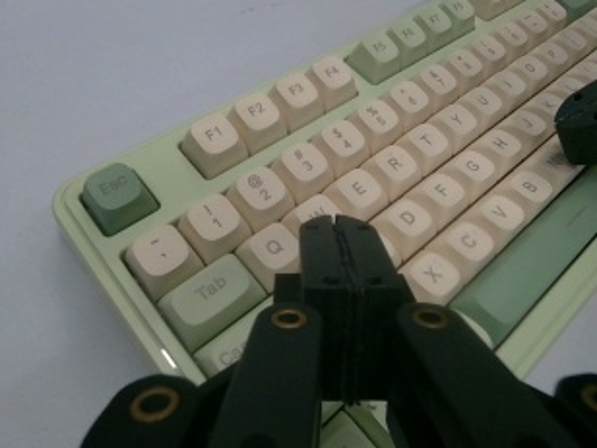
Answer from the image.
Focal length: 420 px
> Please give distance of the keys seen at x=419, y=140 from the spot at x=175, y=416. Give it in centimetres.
14 cm.
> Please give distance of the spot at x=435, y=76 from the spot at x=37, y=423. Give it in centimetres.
19 cm.
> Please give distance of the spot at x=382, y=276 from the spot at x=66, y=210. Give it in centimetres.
11 cm.
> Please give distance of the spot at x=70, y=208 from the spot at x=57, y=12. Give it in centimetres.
17 cm.
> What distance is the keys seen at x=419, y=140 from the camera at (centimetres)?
16 cm.
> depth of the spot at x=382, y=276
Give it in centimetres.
8 cm.
